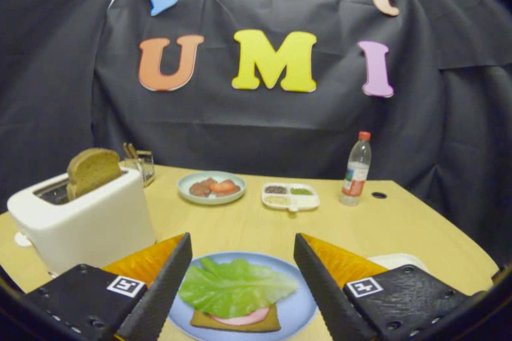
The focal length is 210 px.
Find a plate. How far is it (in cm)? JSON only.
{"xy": [197, 176], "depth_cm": 69.6}
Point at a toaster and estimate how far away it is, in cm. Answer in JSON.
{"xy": [88, 230], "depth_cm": 16.2}
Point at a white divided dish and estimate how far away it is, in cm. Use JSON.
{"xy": [284, 199], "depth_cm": 56.9}
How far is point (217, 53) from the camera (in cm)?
85.7
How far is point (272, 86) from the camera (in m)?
0.87
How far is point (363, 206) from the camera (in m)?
0.52
